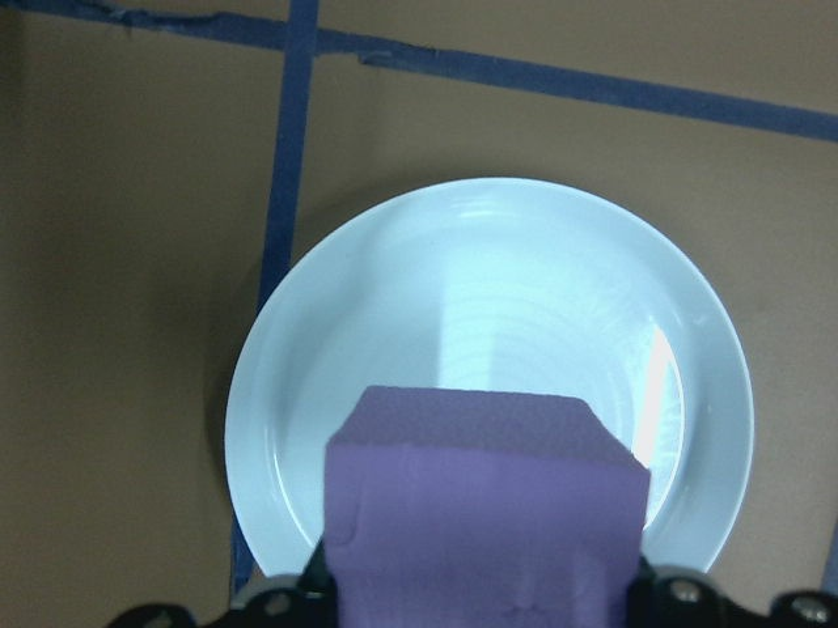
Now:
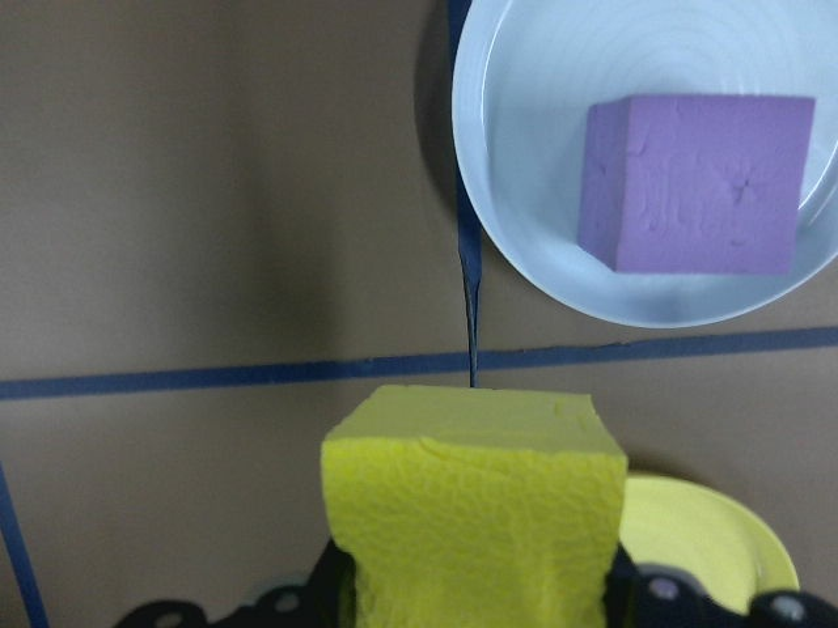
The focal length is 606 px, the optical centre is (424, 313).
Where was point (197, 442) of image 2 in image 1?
out of view
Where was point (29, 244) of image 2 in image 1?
out of view
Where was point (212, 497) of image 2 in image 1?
out of view
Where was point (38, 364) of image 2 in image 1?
out of view
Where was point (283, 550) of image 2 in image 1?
out of view
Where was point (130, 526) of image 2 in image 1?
out of view
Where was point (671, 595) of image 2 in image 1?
on the gripper
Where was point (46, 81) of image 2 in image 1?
out of view
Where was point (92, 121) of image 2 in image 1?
out of view
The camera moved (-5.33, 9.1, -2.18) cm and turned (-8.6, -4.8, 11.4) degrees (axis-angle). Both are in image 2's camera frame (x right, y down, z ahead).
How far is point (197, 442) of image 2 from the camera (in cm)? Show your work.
Match in image 1: out of view, so can't triangulate
Depth by eye ≈ 29.8 cm
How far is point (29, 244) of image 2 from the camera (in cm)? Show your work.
Match in image 1: out of view, so can't triangulate
Depth by eye ≈ 27.2 cm
